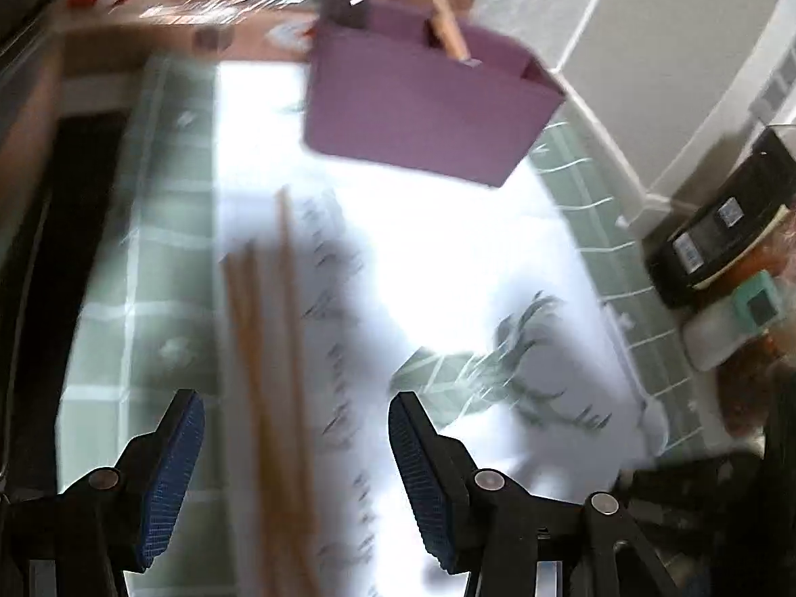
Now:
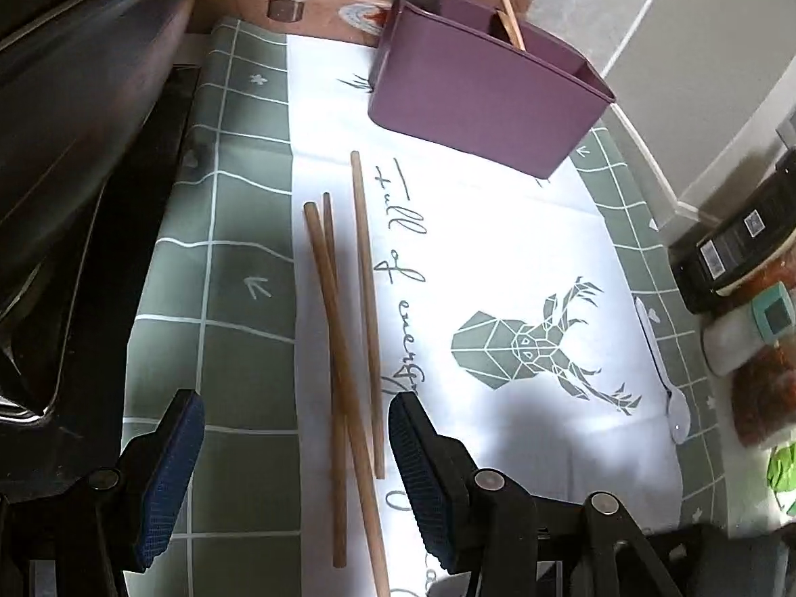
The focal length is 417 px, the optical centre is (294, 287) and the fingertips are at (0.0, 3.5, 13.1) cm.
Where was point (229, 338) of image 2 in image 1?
[152, 406]
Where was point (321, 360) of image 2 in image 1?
[247, 418]
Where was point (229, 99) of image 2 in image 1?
[154, 143]
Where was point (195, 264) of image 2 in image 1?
[117, 334]
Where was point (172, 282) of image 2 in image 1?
[96, 355]
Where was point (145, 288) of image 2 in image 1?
[71, 362]
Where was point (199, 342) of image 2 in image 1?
[120, 416]
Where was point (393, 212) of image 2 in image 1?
[326, 248]
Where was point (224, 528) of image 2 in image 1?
[161, 584]
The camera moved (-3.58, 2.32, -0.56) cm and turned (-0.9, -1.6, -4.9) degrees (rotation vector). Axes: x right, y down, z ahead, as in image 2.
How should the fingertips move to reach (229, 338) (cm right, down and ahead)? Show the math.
Same point in image 1: (152, 406)
Lens distortion: too large to triangulate
Depth by eye ≈ 18.8 cm
Right of the camera = (x - centre x) * depth / focal length = (229 - 294) * 18.8 / 417 = -2.9 cm
Down from the camera = (y - centre y) * depth / focal length = (338 - 287) * 18.8 / 417 = 2.3 cm
From the fingertips = (right, down, depth) - fingertips = (-2.9, 2.3, 18.8) - (0.0, 3.5, 13.1) = (-2.9, -1.2, 5.7) cm
Would closing now pinch that exact spot? no
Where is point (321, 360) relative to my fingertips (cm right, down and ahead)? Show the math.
Same point in image 1: (247, 418)
Lens distortion: small
Corrected for the turn = (247, 418) rotated by (0.9, 1.6, 4.9) degrees = (248, 406)
Disparity in x = 248 - 321 = -73 px
Pixels from centre = 248 - 294 = -46 px
Depth = (focal length * move right - pixels from centre * move ahead) / disparity = (417 * (-3.58) - (-46) * (-0.56)) / (-73) = (-1492.86 - 25.76) / (-73) = -1518.62 / (-73) = 20.8 cm
Right of the camera = (x - centre x) * depth / focal length = (321 - 294) * 20.8 / 417 = 1.3 cm
Down from the camera = (y - centre y) * depth / focal length = (360 - 287) * 20.8 / 417 = 3.6 cm
From the fingertips = (right, down, depth) - fingertips = (1.3, 3.6, 20.8) - (0.0, 3.5, 13.1) = (1.3, 0.1, 7.7) cm
Would closing now pinch that exact spot? no
